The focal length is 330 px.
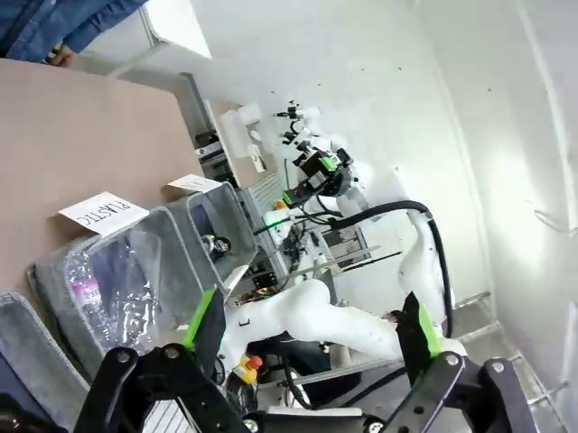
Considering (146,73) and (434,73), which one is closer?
(146,73)

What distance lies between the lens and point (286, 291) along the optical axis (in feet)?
2.938

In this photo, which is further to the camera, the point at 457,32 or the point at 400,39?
the point at 400,39

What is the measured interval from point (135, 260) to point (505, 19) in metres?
2.992

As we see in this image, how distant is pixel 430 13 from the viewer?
2.982 meters

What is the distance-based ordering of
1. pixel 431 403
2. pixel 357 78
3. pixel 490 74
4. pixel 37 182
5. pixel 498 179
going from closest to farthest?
pixel 431 403, pixel 37 182, pixel 490 74, pixel 498 179, pixel 357 78

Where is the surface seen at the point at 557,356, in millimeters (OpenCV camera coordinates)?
(2580, 1302, 2173)

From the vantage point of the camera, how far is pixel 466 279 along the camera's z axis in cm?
362.2

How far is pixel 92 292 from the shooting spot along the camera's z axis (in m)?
0.389

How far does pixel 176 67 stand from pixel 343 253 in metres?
2.453

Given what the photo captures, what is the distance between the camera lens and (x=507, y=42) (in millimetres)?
2002

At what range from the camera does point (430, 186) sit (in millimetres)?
3422

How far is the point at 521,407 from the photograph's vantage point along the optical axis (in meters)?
0.064

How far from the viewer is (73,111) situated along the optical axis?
0.508 m

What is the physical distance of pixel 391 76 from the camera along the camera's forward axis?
319.5 centimetres

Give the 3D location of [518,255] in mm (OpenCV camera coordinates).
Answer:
(2359, 354, 2776)

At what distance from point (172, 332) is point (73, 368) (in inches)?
11.17

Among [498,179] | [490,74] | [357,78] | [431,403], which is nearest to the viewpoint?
[431,403]

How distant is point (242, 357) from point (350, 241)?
2.027 m

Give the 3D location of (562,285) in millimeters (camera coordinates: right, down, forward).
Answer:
(2380, 560, 2101)

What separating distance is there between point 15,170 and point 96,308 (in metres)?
0.238

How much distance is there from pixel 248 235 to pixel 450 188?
3.170 meters
